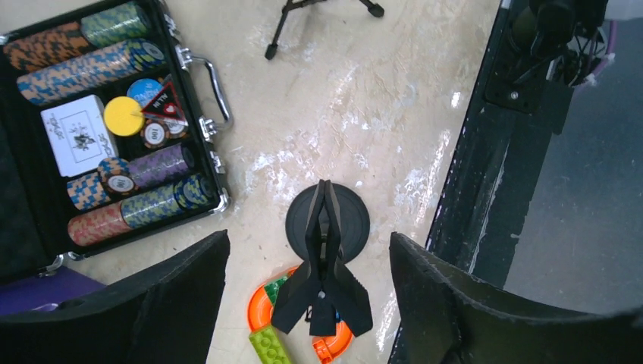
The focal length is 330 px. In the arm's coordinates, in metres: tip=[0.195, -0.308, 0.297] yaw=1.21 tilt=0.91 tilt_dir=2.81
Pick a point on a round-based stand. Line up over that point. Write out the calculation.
Round-based stand: at (353, 212)
Where the gripper would land: (308, 238)
Error right in the image ≈ 0.036 m
Error up in the image ≈ 0.006 m
Image right, in the arm's axes = (cos(yaw), sin(yaw)) = (cos(1.21), sin(1.21)) = (0.353, 0.936)
Image up, in the arm's axes = (-sin(yaw), cos(yaw)) = (-0.936, 0.353)
Move = error right * image right + error up * image up = 0.036 * (0.353, 0.936) + 0.006 * (-0.936, 0.353) = (0.007, 0.036) m
Target = tip + move = (0.195, -0.308) + (0.007, 0.036) = (0.202, -0.272) m
Length of the move = sqrt(0.007^2 + 0.036^2) = 0.037 m
Lined up to begin with (within 0.02 m)? 0.037 >= 0.02, so no
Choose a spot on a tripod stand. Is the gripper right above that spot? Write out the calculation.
Tripod stand: at (271, 49)
Where the gripper would land: (308, 238)
Error right in the image ≈ -0.071 m
Error up in the image ≈ 0.216 m
Image right, in the arm's axes = (cos(yaw), sin(yaw)) = (cos(1.21), sin(1.21)) = (0.353, 0.936)
Image up, in the arm's axes = (-sin(yaw), cos(yaw)) = (-0.936, 0.353)
Move = error right * image right + error up * image up = -0.071 * (0.353, 0.936) + 0.216 * (-0.936, 0.353) = (-0.227, 0.010) m
Target = tip + move = (0.195, -0.308) + (-0.227, 0.010) = (-0.032, -0.298) m
Length of the move = sqrt((-0.227)^2 + 0.010^2) = 0.227 m
Lined up (within 0.02 m)? 0.227 >= 0.02, so no
